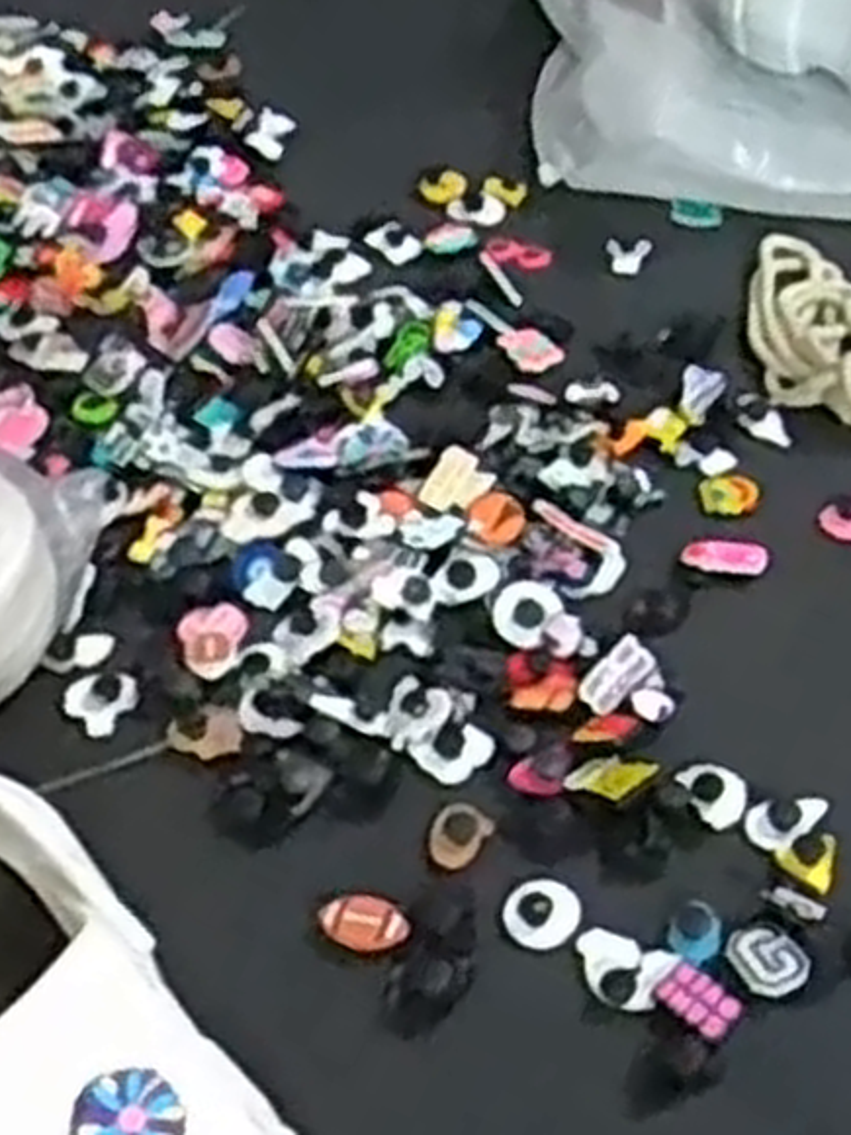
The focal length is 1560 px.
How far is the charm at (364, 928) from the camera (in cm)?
50.6
